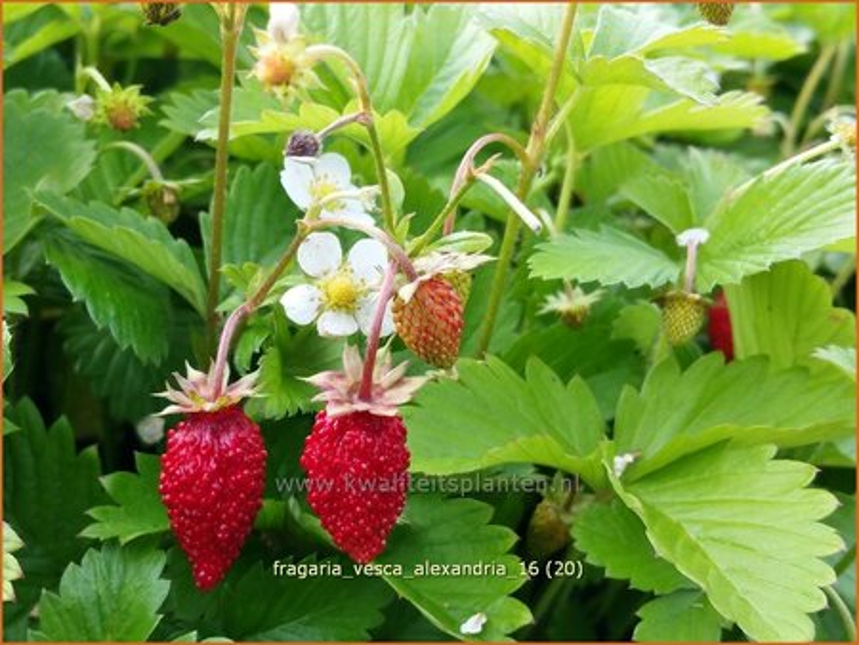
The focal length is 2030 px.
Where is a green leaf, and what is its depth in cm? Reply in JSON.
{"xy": [504, 420], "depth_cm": 26.8}
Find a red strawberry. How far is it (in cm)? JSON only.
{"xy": [212, 487], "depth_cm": 25.0}
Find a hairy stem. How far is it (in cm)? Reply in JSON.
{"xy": [367, 123], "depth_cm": 24.5}
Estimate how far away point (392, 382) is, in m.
0.25
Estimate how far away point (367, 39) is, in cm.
30.4
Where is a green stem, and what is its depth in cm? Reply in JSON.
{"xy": [222, 161], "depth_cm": 26.6}
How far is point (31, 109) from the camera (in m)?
0.30
